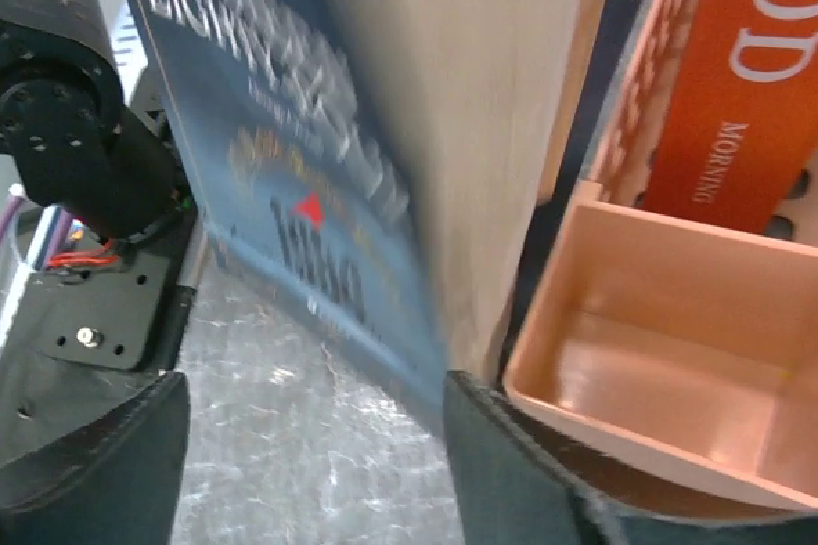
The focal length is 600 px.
Prompt: Should the end effector go left or right so it's aligned with the orange book?
Response: right

Prompt: How far forward is the orange book, measured from the fingertips along where the gripper points? (in m)
Response: ~0.06 meters

